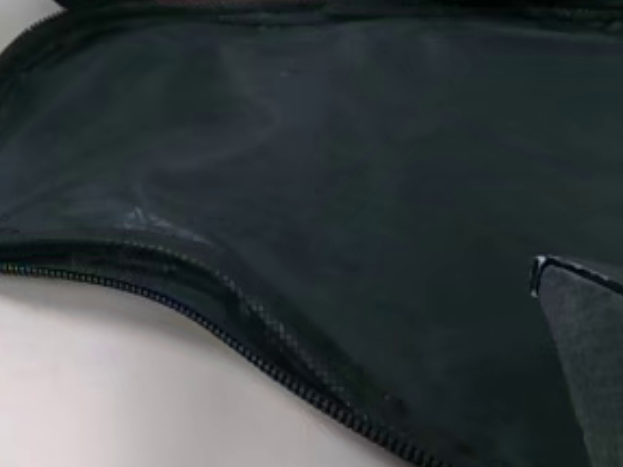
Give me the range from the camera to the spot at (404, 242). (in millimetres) 207 mm
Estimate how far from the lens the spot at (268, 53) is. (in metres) 0.252 m
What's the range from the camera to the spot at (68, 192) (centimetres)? 21.8 cm
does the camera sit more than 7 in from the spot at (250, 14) yep
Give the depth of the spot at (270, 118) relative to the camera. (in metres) 0.235 m
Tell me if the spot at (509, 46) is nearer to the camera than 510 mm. yep
